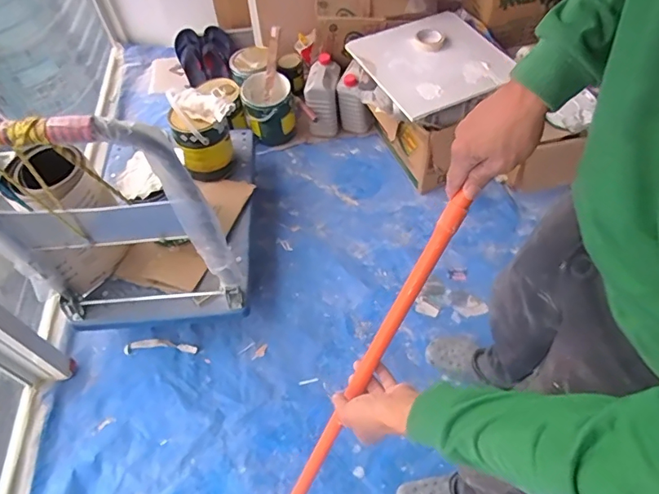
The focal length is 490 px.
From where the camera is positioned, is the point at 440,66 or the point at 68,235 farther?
the point at 440,66

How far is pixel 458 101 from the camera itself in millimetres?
1372

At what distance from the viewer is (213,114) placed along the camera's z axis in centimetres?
131.1

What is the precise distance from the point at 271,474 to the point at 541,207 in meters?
1.107

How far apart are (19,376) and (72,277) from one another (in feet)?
0.972

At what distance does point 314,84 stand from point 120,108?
0.749 m

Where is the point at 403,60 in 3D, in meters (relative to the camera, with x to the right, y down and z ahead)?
(0.216, -0.545, 1.445)

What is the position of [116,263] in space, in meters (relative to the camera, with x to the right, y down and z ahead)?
(-0.557, 0.044, 1.290)

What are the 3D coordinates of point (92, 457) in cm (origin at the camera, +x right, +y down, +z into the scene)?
(-56.8, 50.5, 118.4)

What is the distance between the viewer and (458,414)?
46.2 cm

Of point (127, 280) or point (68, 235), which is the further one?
point (127, 280)

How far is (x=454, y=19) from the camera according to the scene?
59.95 inches

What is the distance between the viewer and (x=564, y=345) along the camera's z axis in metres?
0.592

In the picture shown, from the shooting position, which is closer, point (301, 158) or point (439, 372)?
point (439, 372)

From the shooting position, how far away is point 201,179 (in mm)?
1403

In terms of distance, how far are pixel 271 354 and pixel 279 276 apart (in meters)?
0.236

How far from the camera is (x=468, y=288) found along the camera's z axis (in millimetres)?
1438

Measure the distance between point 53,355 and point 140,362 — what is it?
239 mm

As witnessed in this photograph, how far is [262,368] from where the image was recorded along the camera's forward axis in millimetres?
1298

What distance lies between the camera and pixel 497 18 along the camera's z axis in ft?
4.917

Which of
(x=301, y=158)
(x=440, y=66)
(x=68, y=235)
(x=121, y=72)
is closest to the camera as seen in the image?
(x=68, y=235)

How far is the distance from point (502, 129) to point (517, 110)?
2.0cm

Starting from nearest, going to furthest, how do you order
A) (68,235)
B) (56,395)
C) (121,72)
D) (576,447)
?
(576,447) < (68,235) < (56,395) < (121,72)
